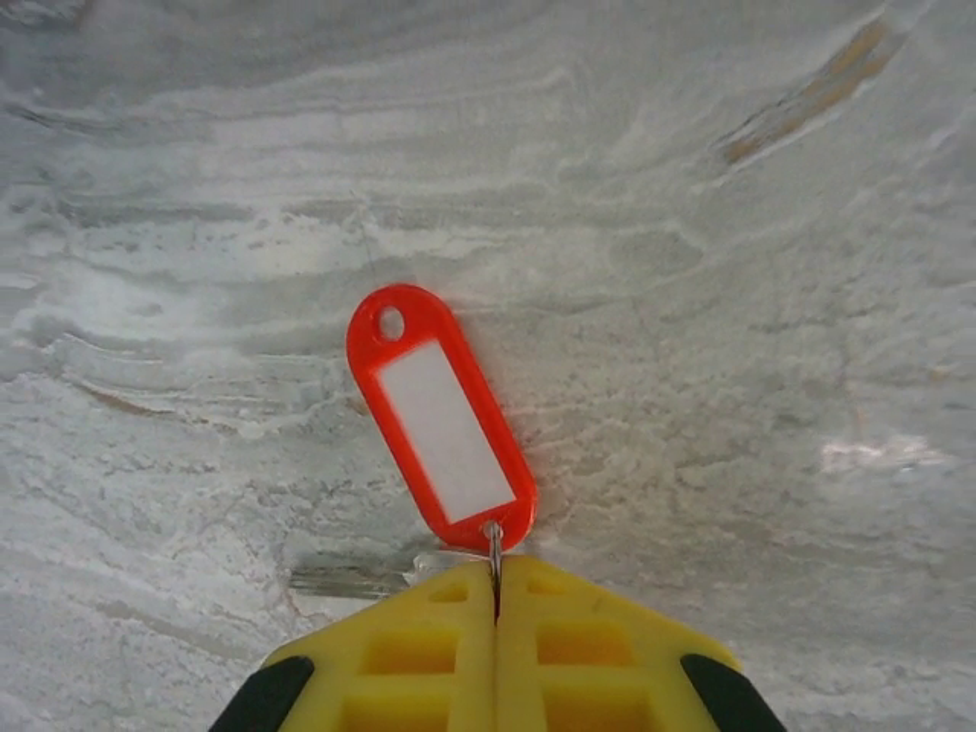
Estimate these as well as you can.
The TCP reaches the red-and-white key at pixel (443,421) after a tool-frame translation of 0.9 cm to the left, 2.0 cm up and 1.8 cm forward.
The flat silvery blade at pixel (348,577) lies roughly 4.2 cm from the fingertips.
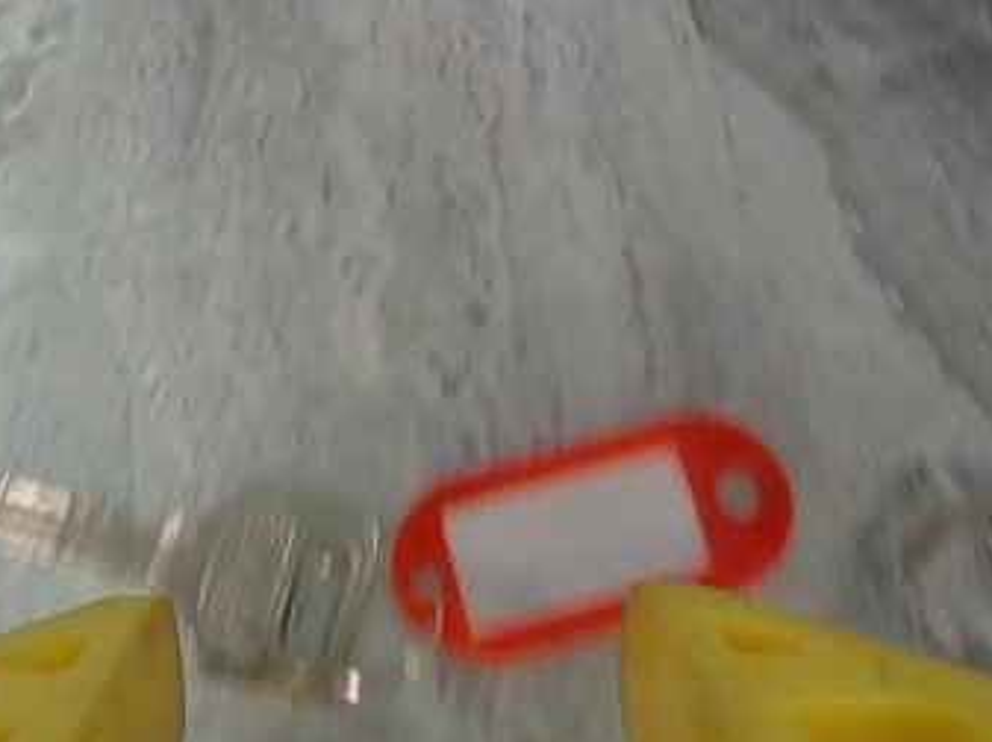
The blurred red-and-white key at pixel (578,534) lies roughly 5.1 cm from the fingertips.
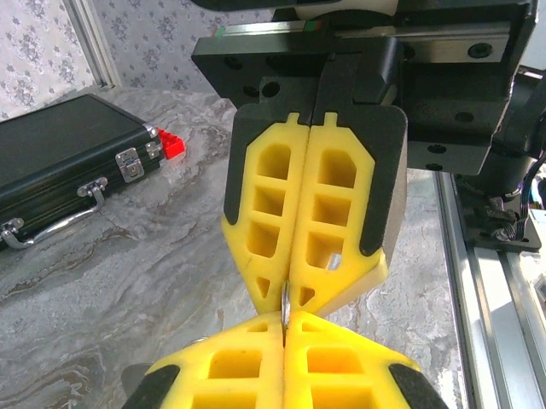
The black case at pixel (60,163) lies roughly 37.9 cm from the fingertips.
